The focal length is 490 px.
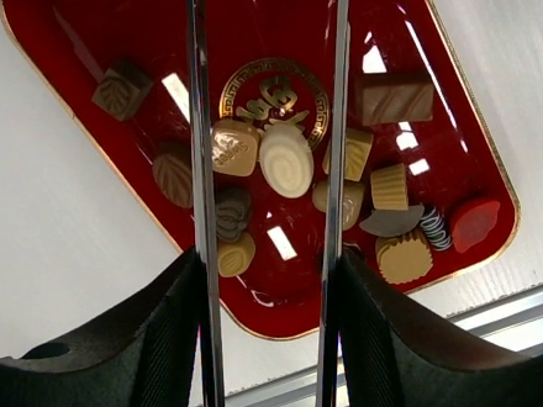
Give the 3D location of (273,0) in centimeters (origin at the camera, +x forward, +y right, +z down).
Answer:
(22.0, 0.1, -9.3)

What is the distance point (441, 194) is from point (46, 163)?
217mm

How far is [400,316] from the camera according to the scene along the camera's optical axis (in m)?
0.09

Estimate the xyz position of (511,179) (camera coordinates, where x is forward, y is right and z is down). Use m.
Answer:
(0.250, 0.126, -0.013)

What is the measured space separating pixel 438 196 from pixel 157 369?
0.686 feet

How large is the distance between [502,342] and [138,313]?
27.4 cm

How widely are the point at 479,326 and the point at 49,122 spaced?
0.28 metres

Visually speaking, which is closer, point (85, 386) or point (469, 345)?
point (85, 386)

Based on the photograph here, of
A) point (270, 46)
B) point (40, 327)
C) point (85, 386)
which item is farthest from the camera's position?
point (40, 327)

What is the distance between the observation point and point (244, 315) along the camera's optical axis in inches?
11.47

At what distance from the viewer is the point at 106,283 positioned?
0.31 metres

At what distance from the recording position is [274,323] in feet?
0.97

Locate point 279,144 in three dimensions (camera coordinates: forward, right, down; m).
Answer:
(0.239, 0.004, -0.029)

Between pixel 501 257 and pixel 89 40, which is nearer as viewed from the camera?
pixel 89 40

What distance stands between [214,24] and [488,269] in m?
0.20

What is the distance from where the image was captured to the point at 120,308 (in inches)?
3.88

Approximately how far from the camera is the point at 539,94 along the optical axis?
0.751ft

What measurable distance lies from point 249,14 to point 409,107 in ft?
0.28

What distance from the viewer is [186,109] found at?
0.811 ft

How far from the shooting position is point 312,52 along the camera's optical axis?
0.750 feet

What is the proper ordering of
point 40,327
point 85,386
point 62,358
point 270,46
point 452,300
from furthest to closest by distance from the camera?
1. point 40,327
2. point 452,300
3. point 270,46
4. point 62,358
5. point 85,386

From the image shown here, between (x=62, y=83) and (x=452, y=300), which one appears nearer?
(x=62, y=83)

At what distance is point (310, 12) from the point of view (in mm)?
221
